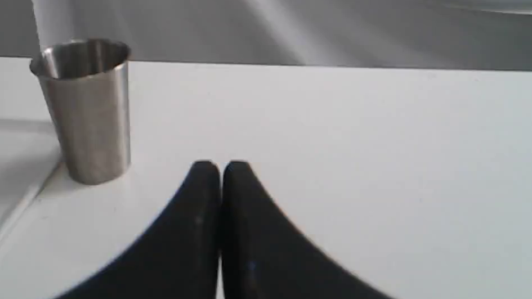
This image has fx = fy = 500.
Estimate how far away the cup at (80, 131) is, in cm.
48.6
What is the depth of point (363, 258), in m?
0.397
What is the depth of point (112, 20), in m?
1.287
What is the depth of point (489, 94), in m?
0.630
